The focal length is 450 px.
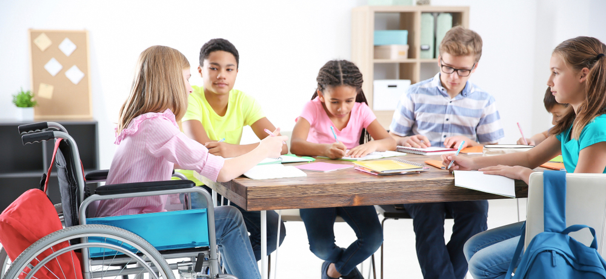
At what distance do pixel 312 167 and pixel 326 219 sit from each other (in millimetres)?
318

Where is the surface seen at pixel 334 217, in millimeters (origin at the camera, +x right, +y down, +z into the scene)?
(123, 306, 1783)

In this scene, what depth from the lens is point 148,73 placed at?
4.40ft

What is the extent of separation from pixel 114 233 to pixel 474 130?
1.73 metres

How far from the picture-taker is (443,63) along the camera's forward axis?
6.93 ft

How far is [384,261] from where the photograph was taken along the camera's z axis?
101 inches

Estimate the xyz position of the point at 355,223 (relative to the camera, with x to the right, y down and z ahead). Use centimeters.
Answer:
(21, 33, 178)

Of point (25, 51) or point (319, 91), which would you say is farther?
point (25, 51)

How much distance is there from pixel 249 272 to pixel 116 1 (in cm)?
284

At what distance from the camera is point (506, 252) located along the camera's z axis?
4.19 ft

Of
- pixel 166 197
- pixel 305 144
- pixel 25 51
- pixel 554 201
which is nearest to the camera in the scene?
pixel 554 201

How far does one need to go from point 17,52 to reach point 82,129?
2.40ft

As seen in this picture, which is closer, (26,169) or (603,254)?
(603,254)

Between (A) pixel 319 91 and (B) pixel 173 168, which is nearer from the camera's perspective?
(B) pixel 173 168

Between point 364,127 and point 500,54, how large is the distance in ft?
8.07

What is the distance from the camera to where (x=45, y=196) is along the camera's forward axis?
1.19m

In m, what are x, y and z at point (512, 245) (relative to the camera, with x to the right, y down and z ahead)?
(0.59, 0.30, 1.29)

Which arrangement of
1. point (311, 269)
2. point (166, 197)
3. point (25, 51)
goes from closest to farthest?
point (166, 197)
point (311, 269)
point (25, 51)

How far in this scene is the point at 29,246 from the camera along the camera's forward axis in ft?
3.42

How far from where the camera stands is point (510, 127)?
13.5 feet

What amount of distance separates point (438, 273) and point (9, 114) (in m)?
3.31

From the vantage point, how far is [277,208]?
4.02ft

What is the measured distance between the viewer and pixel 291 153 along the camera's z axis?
1937 mm
